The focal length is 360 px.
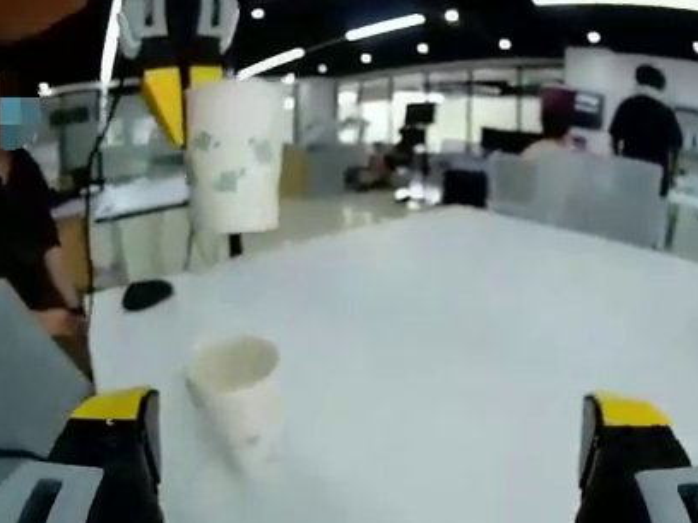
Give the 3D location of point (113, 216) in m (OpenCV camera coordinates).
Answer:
(-0.439, -0.077, 0.570)

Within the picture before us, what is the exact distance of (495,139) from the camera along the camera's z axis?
16.022 feet

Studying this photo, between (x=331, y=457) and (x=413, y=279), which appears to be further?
(x=413, y=279)

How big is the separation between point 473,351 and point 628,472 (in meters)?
0.390

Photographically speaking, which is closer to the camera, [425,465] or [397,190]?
[425,465]

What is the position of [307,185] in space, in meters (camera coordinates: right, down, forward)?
(-0.652, -1.170, 5.505)

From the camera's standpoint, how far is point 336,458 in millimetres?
283

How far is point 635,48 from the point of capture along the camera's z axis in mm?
3091

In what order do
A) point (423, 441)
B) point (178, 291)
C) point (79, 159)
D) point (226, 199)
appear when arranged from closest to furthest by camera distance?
point (226, 199) → point (423, 441) → point (178, 291) → point (79, 159)

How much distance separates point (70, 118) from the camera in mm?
4733

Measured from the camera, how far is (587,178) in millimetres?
965

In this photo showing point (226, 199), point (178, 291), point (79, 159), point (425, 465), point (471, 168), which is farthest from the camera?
point (79, 159)

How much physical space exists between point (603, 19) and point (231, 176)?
537.5 cm

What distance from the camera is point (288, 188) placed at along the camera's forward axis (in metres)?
5.583

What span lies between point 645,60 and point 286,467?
5.609 meters

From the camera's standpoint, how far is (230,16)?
0.180 meters

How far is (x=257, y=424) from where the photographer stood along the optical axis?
0.239 metres

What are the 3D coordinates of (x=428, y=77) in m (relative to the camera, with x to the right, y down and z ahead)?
(1.335, -3.122, 5.511)

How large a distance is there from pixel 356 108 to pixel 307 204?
2.005m

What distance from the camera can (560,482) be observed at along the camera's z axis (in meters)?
0.227

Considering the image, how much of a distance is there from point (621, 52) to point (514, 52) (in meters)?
1.894

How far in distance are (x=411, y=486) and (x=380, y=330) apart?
25.8 cm

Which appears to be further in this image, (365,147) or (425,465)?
(365,147)
